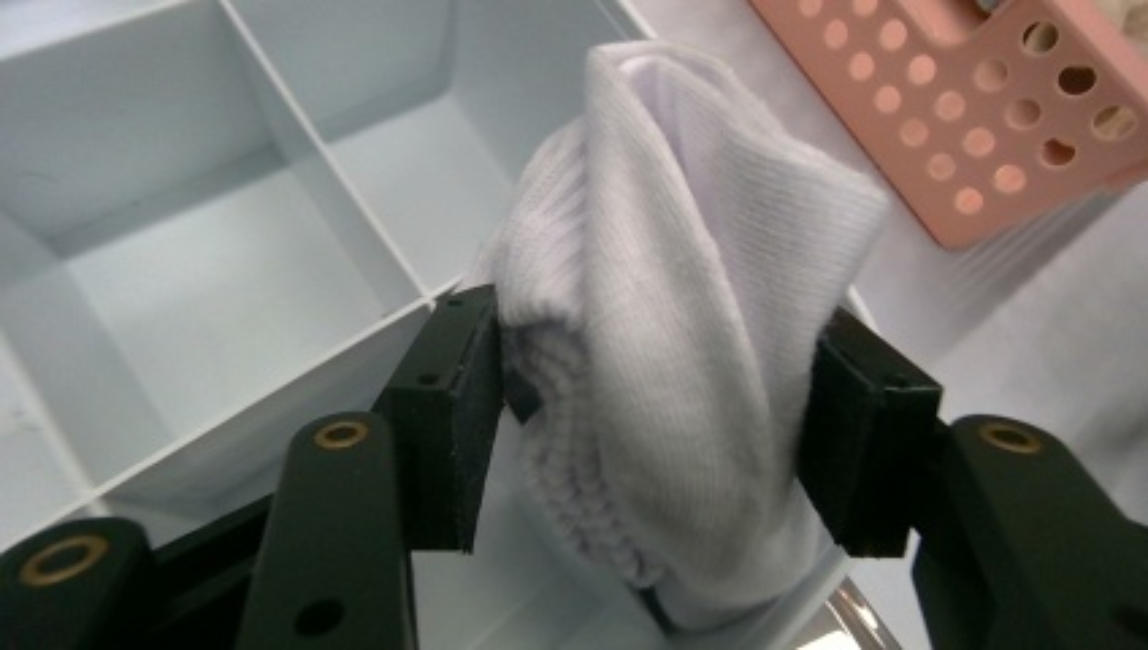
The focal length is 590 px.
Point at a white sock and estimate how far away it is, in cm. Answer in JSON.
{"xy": [675, 250], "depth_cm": 8.1}
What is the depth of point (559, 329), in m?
0.09
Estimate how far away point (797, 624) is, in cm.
8.7
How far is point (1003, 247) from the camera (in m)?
0.23
